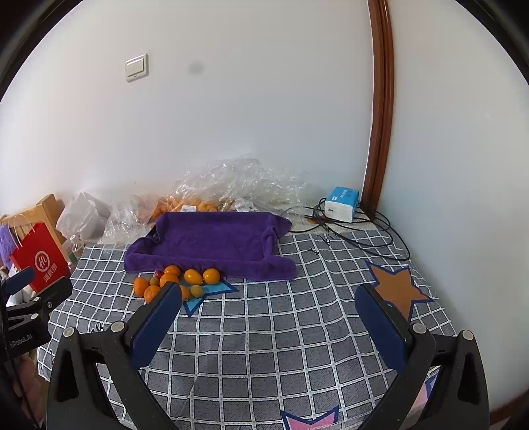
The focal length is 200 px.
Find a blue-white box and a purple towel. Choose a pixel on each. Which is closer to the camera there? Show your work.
Blue-white box: at (342, 202), depth ≈ 57.7 cm
Purple towel: at (235, 244), depth ≈ 49.7 cm
Depths: 49.7 < 57.7
Closer to the camera: purple towel
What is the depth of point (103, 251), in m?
0.44
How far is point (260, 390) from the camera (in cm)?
21.7
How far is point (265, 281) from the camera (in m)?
0.40
